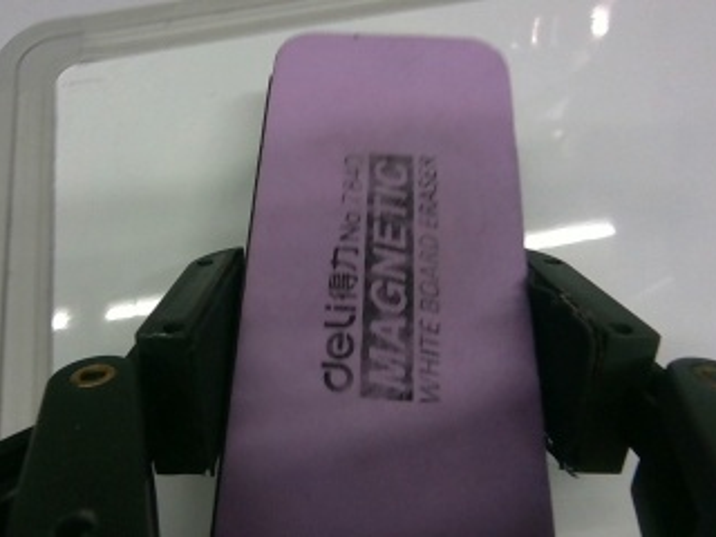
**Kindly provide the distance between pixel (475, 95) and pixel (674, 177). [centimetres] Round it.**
Roughly 7 cm in a straight line.

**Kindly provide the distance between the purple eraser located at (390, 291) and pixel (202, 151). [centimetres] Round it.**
Roughly 7 cm in a straight line.

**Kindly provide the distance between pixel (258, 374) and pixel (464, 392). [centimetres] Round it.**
Roughly 3 cm in a straight line.

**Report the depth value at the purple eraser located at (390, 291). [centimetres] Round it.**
It's 8 cm away.

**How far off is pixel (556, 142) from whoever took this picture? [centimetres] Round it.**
Maybe 13 cm.

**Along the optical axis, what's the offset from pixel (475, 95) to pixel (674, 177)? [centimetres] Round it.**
Roughly 3 cm.

